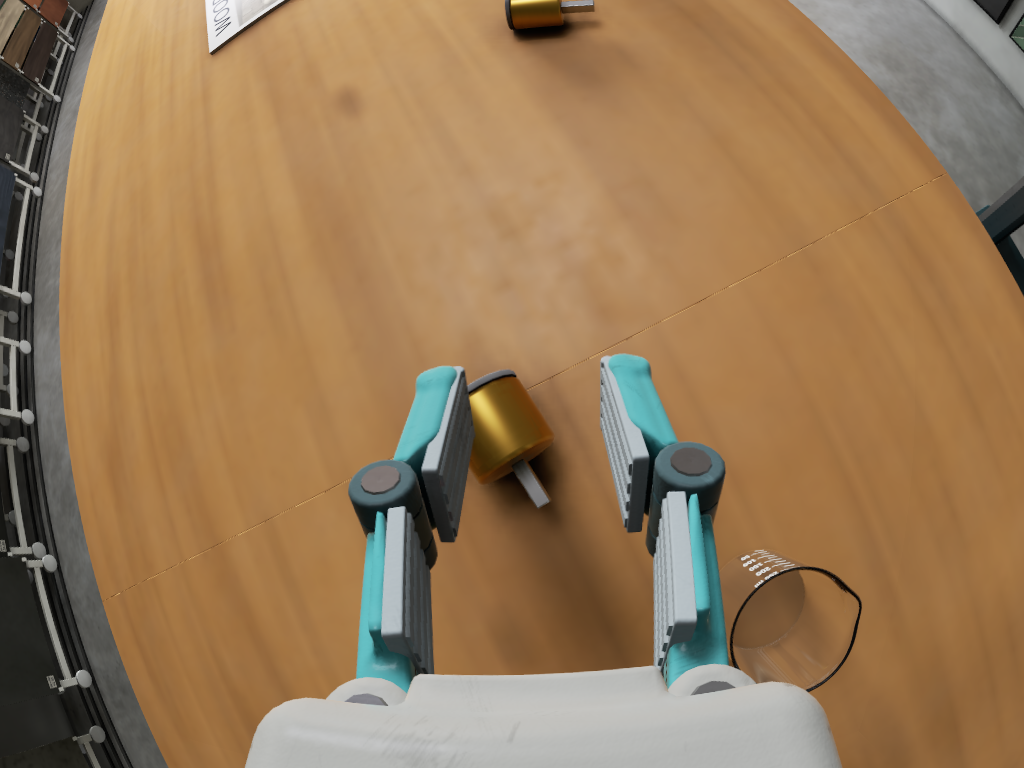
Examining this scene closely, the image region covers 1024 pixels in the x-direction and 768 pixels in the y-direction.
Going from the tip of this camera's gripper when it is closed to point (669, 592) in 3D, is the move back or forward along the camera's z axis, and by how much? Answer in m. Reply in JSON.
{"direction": "back", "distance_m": 0.059}

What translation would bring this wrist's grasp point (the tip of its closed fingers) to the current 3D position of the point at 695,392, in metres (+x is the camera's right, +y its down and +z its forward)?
(0.112, -0.006, 0.180)

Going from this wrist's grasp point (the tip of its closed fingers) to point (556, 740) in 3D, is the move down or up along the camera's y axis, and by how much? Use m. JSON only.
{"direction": "down", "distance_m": 0.026}

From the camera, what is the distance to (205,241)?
1.415 feet

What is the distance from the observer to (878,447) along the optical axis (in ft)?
0.927

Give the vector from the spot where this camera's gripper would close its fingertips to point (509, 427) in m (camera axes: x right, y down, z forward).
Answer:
(-0.008, 0.013, 0.147)

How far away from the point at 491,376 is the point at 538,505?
3.13 inches

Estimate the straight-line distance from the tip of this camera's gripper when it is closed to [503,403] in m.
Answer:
0.153

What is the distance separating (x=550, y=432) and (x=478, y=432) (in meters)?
0.042

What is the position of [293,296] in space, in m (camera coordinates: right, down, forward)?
(-0.180, -0.072, 0.393)

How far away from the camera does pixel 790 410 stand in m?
0.301

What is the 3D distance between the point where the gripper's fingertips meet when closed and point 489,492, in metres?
0.206

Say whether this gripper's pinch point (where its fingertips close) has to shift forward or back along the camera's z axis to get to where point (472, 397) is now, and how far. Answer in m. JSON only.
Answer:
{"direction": "forward", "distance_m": 0.152}

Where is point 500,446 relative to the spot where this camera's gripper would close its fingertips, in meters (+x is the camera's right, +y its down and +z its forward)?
(-0.013, 0.023, 0.144)

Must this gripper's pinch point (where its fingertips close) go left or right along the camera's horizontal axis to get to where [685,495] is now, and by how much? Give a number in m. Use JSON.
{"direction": "right", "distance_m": 0.027}

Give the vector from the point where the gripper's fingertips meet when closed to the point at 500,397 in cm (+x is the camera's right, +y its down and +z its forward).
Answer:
(-1.3, -0.4, 15.3)

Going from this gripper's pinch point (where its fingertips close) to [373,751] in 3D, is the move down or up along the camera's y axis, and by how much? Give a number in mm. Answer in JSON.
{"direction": "down", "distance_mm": 29}

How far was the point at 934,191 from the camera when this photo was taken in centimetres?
29.9

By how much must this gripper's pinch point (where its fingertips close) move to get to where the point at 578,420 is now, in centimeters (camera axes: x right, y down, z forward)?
(3.7, 1.2, 19.3)

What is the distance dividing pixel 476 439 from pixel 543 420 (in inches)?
1.66
